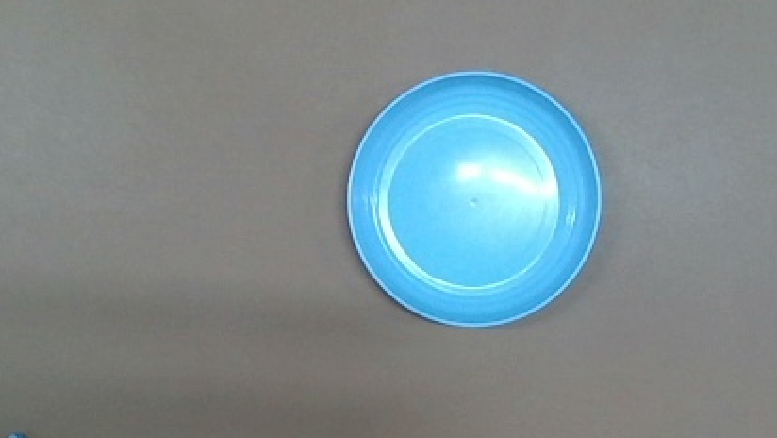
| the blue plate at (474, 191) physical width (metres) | 0.197 |
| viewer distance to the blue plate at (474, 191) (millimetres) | 588 |
